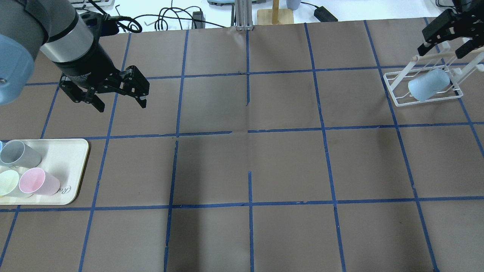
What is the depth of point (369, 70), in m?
0.954
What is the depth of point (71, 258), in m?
0.747
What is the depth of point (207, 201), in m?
0.796
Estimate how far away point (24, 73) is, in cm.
27.9
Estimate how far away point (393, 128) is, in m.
0.861
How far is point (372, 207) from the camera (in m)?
0.766
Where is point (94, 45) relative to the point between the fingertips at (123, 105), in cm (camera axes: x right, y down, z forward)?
2.3, -7.7, -15.0
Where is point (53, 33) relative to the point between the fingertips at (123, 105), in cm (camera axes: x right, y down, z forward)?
0.2, -7.3, -21.0
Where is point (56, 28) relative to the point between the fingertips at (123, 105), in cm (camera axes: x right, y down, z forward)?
0.7, -7.9, -21.3
